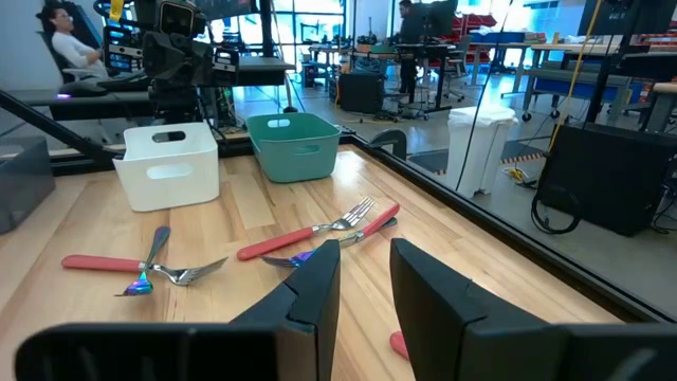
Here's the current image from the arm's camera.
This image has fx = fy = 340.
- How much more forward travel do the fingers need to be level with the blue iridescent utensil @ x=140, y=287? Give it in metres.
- Around 0.173 m to go.
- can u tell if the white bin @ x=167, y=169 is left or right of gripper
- The white bin @ x=167, y=169? left.
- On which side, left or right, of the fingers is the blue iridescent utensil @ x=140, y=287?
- Left.
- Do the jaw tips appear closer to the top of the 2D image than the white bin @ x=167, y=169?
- No.
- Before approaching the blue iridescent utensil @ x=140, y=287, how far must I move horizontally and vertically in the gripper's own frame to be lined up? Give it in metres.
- Go 0.196 m to the left and 0.141 m down.
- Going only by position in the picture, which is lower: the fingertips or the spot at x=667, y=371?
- In the picture, the spot at x=667, y=371 appears lower than the fingertips.
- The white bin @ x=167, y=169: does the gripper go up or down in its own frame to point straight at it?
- To aim directly at the white bin @ x=167, y=169, the end effector must shift, in its own frame, down.
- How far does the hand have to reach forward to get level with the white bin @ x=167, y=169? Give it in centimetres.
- Still 36.0 cm.
